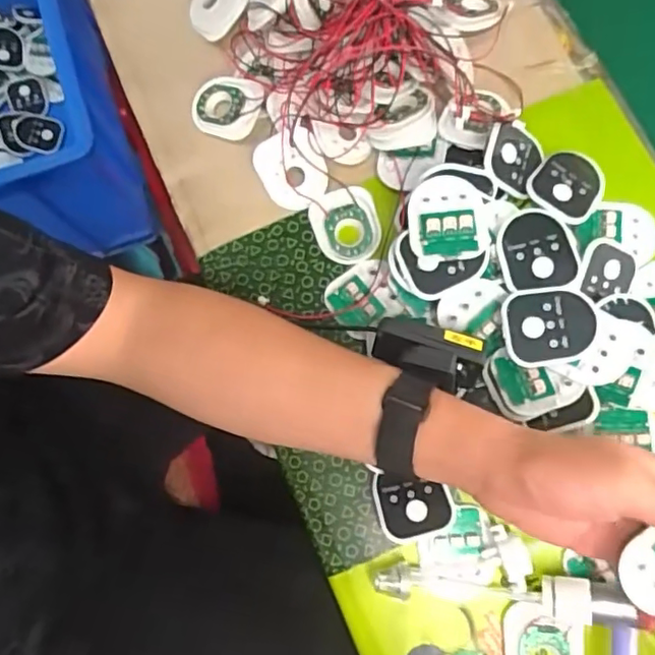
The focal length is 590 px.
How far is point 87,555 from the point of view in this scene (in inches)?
19.29

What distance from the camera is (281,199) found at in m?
0.455

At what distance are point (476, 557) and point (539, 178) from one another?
268 millimetres

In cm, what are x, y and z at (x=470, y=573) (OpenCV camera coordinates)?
(9.3, 16.0, 38.3)

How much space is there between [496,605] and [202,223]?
341mm

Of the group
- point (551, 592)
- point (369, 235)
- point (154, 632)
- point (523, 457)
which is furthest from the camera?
point (154, 632)

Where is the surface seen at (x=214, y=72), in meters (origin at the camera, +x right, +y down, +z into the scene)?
(-0.093, -0.208, 0.480)

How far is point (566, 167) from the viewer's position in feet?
1.430

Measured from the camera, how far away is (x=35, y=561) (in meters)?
0.451

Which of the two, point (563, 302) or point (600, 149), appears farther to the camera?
point (600, 149)

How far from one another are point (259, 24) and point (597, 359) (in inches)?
13.56

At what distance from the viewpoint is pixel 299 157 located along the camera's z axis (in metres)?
0.442

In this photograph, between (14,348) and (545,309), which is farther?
(545,309)

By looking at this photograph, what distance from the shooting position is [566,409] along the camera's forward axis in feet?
1.272

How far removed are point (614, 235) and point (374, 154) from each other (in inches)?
7.30

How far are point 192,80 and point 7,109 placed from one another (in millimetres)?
491

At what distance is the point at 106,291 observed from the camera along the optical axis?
36.5 centimetres

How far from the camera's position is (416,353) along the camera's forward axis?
362 millimetres

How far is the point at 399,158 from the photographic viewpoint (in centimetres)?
44.4

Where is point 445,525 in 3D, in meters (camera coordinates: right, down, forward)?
(0.077, 0.129, 0.382)

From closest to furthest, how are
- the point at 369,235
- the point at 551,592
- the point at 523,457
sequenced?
the point at 523,457 < the point at 551,592 < the point at 369,235

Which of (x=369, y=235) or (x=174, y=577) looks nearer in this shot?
(x=369, y=235)

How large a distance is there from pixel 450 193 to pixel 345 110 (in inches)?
4.26
